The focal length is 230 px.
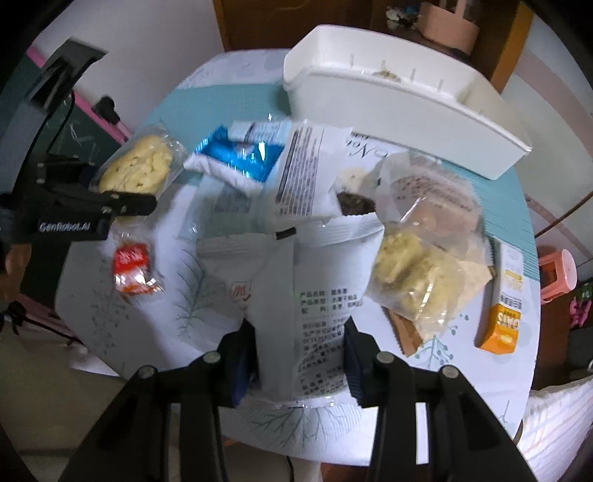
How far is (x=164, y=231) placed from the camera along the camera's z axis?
20.3 centimetres

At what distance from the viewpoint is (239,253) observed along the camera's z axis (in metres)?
0.094

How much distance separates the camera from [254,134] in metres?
0.185

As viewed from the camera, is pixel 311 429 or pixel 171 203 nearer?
pixel 311 429

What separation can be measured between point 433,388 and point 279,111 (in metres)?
0.318

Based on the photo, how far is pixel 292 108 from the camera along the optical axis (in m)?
0.222

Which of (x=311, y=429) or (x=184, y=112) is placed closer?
(x=311, y=429)

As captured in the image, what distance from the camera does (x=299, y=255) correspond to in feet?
0.303

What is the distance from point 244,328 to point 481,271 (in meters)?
0.211

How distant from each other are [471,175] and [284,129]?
0.782 feet

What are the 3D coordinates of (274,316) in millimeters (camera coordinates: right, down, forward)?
(-10, 25, 90)

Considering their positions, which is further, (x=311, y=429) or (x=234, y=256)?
(x=311, y=429)

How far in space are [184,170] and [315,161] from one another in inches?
6.41

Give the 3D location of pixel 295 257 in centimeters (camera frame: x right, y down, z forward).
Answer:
(-0.1, 0.1, 9.2)

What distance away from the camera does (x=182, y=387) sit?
6.4 centimetres

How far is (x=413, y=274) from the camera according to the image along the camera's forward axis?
137 mm

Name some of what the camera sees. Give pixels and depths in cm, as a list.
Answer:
- white packet (314,297): 9.1 cm
- bin (400,111): 18.1 cm

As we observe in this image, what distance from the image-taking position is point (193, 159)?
157 mm
